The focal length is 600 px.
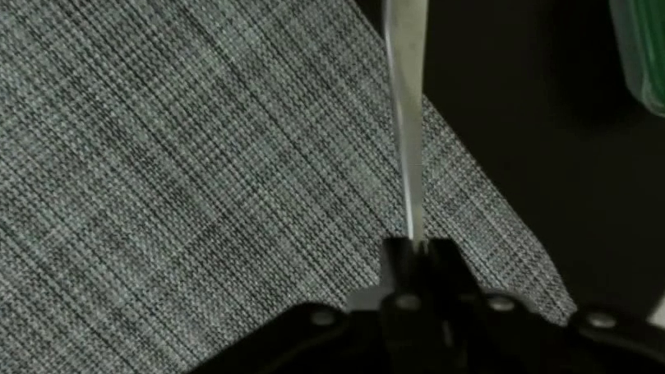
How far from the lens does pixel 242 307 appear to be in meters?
0.26

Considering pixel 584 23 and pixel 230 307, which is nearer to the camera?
pixel 230 307

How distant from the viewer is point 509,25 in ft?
1.02

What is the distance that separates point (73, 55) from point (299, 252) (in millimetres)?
126

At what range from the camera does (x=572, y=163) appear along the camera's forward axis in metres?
0.33

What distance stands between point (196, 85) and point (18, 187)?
0.270 ft

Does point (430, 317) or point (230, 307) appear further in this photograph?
point (230, 307)

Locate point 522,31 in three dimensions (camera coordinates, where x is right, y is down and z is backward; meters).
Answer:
(0.096, -0.078, -0.314)

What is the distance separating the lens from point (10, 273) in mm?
232

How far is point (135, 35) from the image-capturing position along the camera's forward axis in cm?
24.9

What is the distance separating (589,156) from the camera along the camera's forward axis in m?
0.33

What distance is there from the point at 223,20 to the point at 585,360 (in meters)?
0.21

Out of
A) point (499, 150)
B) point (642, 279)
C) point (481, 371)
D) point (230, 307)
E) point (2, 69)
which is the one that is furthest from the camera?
point (642, 279)

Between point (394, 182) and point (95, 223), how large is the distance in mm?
136

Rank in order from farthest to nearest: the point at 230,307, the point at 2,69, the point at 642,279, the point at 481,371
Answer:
the point at 642,279
the point at 230,307
the point at 2,69
the point at 481,371

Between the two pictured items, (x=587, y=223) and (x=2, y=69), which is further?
(x=587, y=223)

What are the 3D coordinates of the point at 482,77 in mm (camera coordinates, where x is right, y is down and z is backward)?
(74, -54, -306)

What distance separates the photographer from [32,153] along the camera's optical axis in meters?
0.23

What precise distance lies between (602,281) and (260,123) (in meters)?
0.21

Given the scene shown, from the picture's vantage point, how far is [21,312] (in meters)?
0.23

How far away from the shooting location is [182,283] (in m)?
0.25

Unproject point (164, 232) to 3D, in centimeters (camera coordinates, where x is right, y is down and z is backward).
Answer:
(-7.1, 1.9, -25.2)

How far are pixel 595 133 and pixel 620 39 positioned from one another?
51 millimetres
